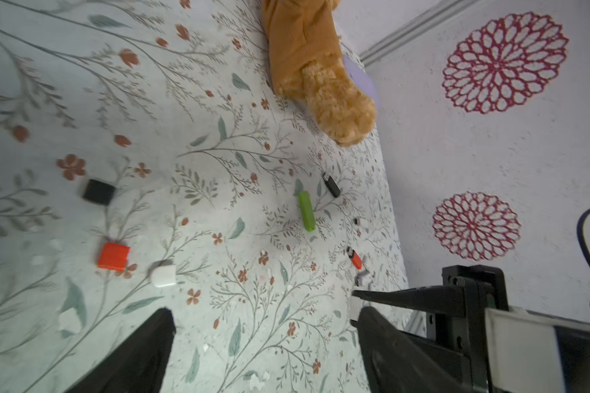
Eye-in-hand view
Question: Sorting the image centre and the white usb cover at <162, 275> by x descending, which comes first, the centre or the object?
Answer: the centre

Question: Scanning the camera image from right to left, does the red drive show up later than the gripper?
Answer: no

Question: To get closer to the red drive, which way should the gripper slide sideways in the camera's view, left or right?
Answer: right

